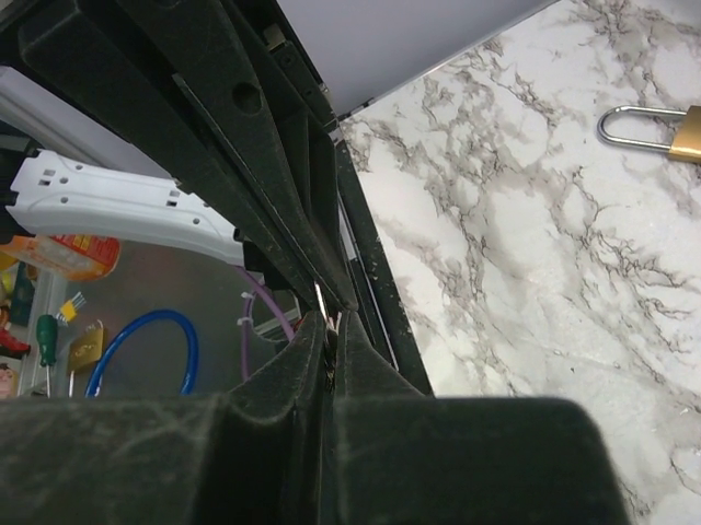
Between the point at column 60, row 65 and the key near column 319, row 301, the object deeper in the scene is the key near column 319, row 301.
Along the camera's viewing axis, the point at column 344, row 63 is 60 centimetres out.
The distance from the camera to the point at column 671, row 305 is 35 centimetres.
